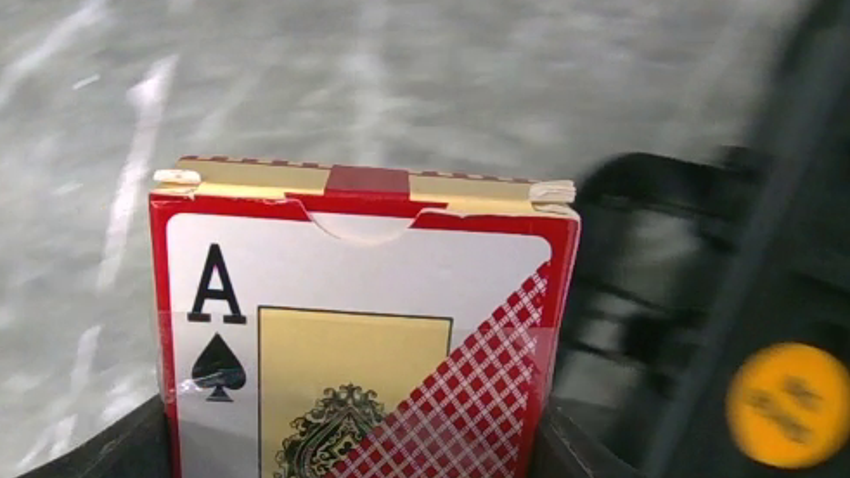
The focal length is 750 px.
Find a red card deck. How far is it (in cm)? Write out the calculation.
Position in the image: (360, 284)
Endpoints: (164, 387), (541, 409)
Size in pixels = sqrt((541 - 164)^2 + (409 - 387)^2) = 378 px
Real size ≈ 6.4 cm
Distance from the camera = focal length * real size / size in pixels = 750 * 6.4 / 378 = 12.7 cm
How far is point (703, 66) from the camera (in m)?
0.313
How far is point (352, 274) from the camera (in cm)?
11.8
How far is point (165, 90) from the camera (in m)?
0.306
